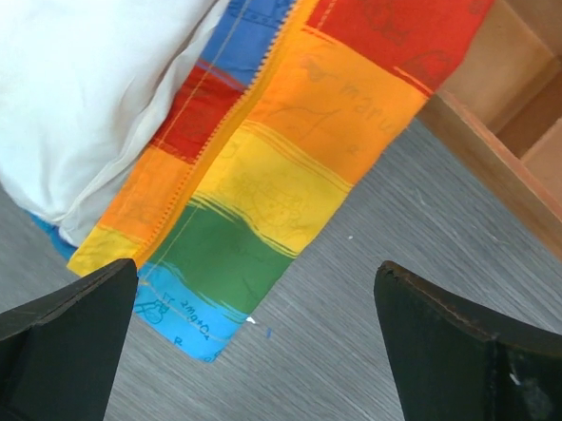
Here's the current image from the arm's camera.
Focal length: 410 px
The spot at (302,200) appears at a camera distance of 234 millimetres.
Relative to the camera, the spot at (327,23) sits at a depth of 193 millimetres.
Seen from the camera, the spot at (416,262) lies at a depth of 283 millimetres.
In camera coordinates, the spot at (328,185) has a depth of 227 millimetres.
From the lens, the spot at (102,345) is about 115 millimetres away.
